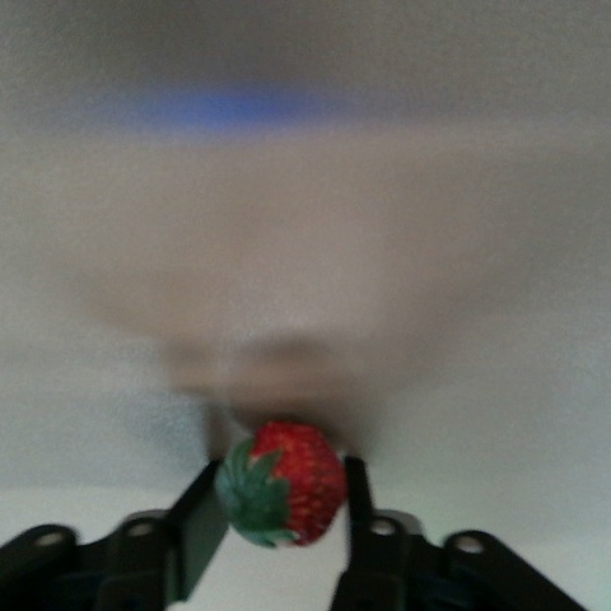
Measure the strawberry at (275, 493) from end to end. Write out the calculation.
True size: about 3.1 cm
Edges: (233, 525), (332, 451)
Size in the image = sqrt((332 - 233)^2 + (525 - 451)^2) = 124 px
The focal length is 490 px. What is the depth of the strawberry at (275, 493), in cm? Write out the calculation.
Depth = focal length * true size / size in the image = 490 * 3.1 / 124 = 12.2 cm
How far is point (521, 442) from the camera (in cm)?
15.2
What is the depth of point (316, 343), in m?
0.119
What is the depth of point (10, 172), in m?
0.084
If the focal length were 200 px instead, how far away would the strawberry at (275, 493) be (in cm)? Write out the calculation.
Depth = focal length * true size / size in the image = 200 * 3.1 / 124 = 5.0 cm
